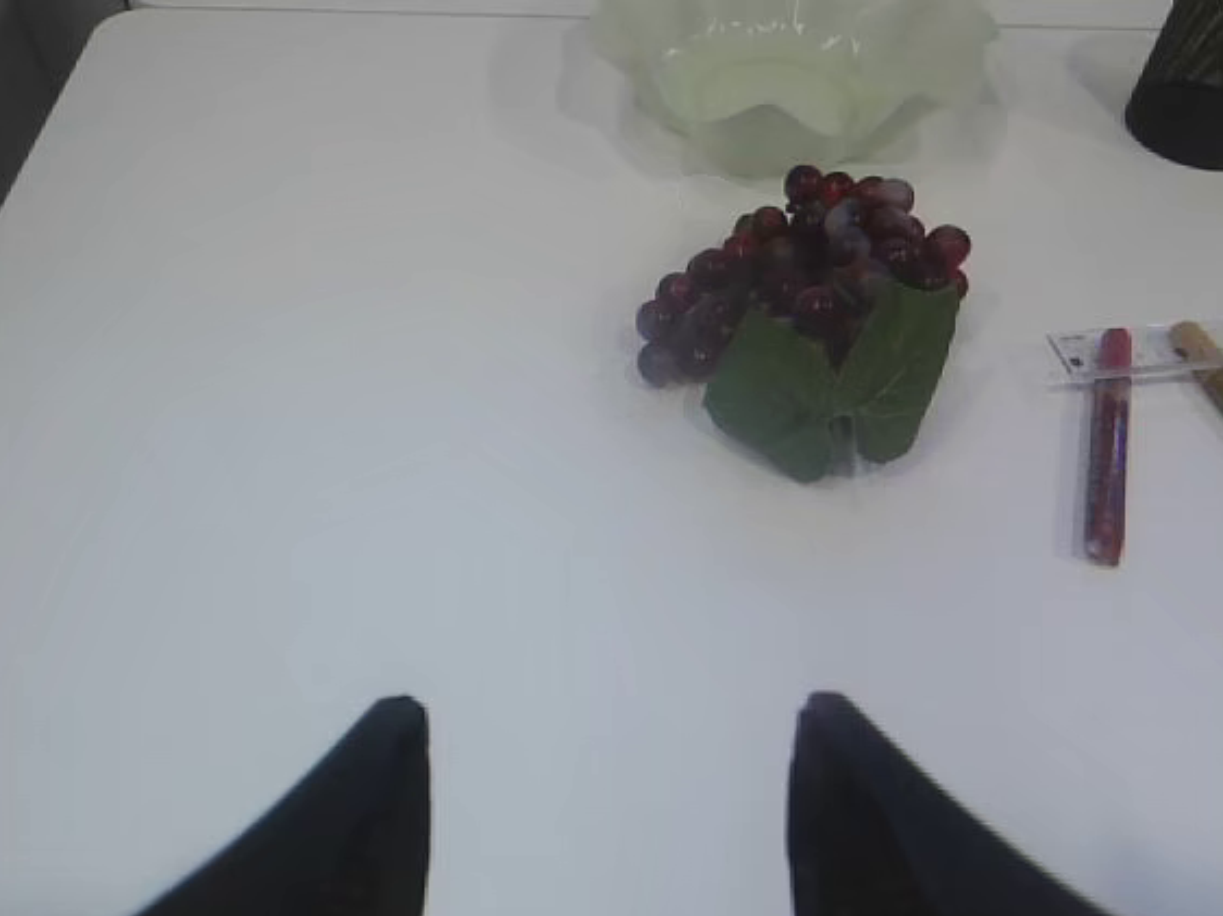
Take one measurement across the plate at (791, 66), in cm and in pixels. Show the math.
Actual size ~ 18.8 cm
Opposite edges: (632, 90), (978, 90)
Size in the image = 978 - 632 = 346 px
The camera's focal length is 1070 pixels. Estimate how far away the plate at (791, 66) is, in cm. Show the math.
Depth = focal length * actual size / size in the image = 1070 * 18.8 / 346 = 58.1 cm
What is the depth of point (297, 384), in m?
0.473
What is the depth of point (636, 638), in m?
0.399
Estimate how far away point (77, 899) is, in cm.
33.8
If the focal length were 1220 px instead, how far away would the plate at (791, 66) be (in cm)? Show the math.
Depth = focal length * actual size / size in the image = 1220 * 18.8 / 346 = 66.3 cm
